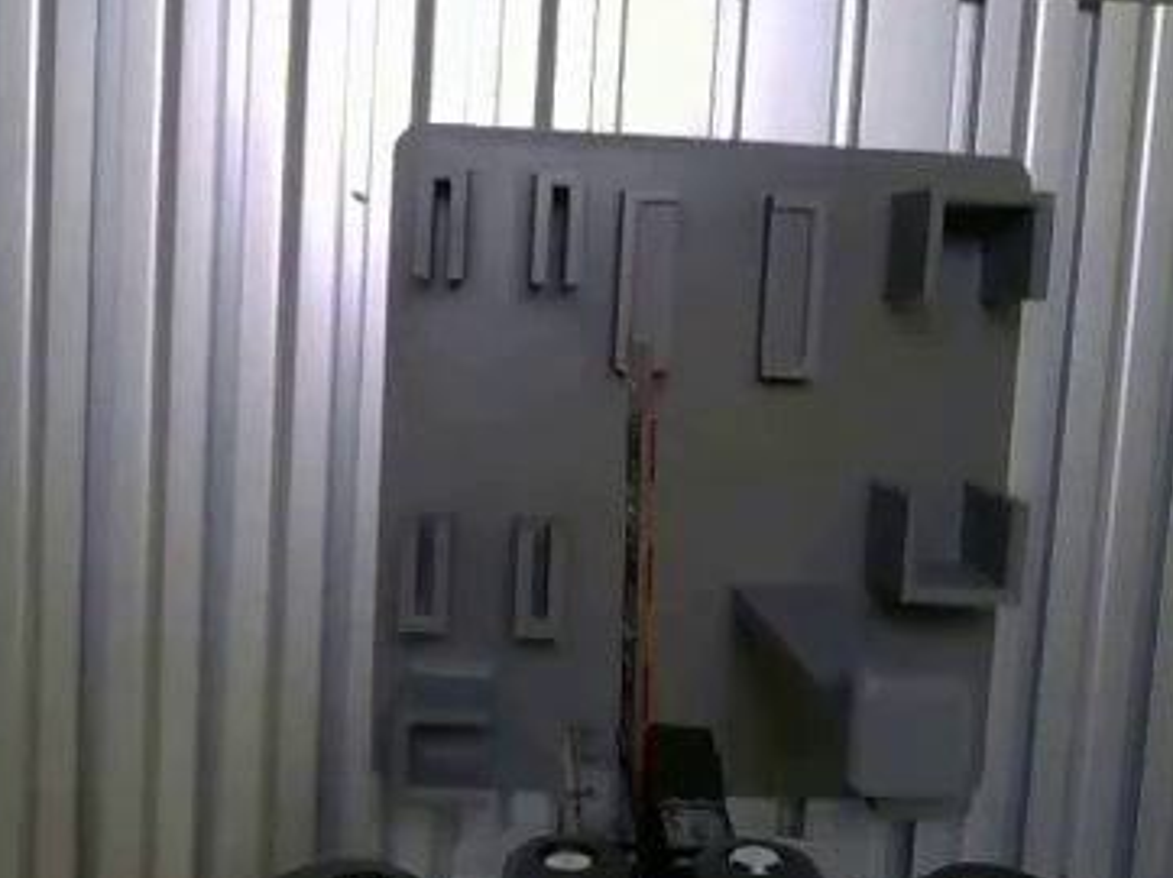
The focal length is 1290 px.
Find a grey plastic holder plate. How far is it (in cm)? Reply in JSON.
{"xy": [827, 302], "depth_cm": 41.4}
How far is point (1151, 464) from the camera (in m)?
0.432
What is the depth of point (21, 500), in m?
0.417
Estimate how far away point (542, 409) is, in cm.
41.4
